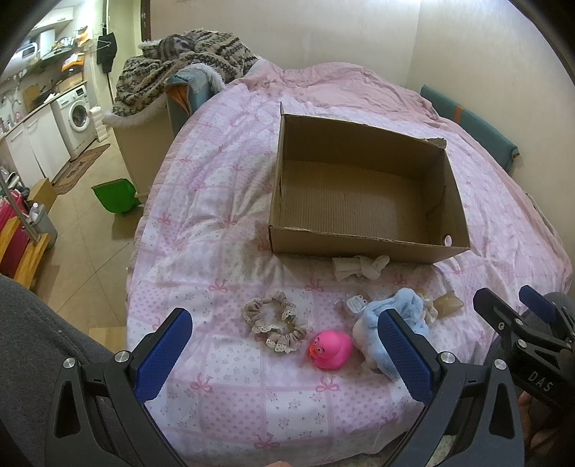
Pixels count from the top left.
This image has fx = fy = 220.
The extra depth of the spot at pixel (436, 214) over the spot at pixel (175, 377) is 13.2 cm.
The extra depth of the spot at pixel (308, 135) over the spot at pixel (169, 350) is 23.9 cm.
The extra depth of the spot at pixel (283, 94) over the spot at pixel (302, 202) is 41.0 cm.
